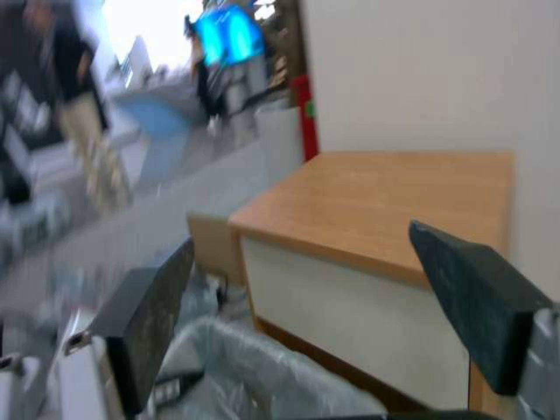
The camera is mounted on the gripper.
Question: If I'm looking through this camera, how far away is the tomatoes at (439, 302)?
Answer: No tomatoes in view, so I can't say.

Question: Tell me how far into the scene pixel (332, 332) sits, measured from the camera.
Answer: About 47.4 cm

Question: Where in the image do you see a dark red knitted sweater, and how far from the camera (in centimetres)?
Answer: This image doesn't seem to have a dark red knitted sweater in it.

